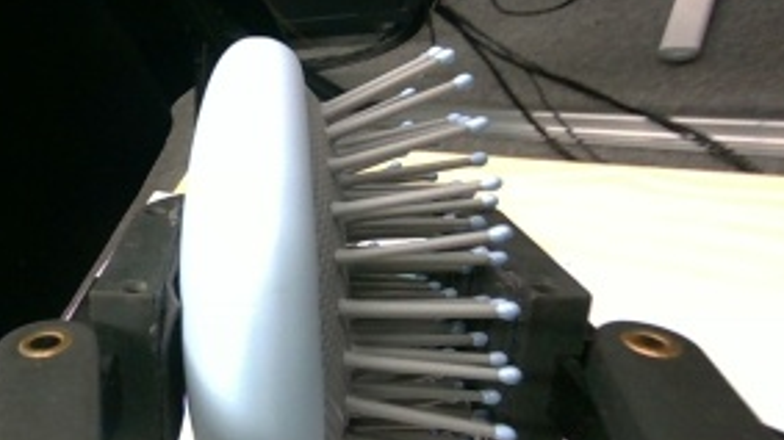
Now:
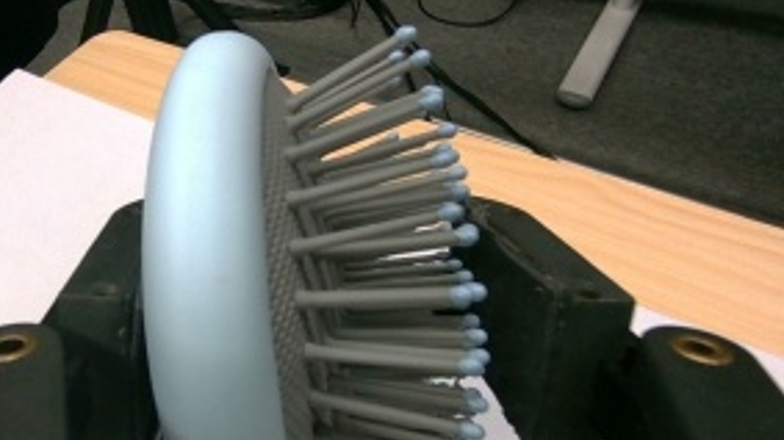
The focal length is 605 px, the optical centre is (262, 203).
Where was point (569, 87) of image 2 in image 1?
[670, 42]
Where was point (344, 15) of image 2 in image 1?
[424, 36]
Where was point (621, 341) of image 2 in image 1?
on the gripper
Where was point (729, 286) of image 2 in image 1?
[756, 242]
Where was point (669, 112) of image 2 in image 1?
out of view
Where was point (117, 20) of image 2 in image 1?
hidden
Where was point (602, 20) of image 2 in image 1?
out of view
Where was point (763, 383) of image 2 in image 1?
on the gripper
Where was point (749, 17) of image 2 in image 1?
out of view
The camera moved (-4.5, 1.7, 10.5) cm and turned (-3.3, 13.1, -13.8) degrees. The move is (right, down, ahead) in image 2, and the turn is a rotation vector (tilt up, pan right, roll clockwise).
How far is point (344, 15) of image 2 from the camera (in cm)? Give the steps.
In image 1: (424, 36)
Lens distortion: small
Corrected for the turn = (424, 36) rotated by (3.3, -13.1, 13.8) degrees = (323, 32)
Disparity in x = 323 − 344 = -21 px
Pixels from centre = 323 − 262 = 61 px
Depth = (focal length × move right − pixels from centre × move ahead) / disparity = (605 × (-4.5) − 61 × 10.5) / (-21) = (-2722.5 − 640.5) / (-21) = -3363 / (-21) = 160.1 cm
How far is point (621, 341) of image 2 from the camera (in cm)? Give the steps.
In image 1: it moves with the camera, so can't triangulate
Estimated depth ≈ 7.2 cm
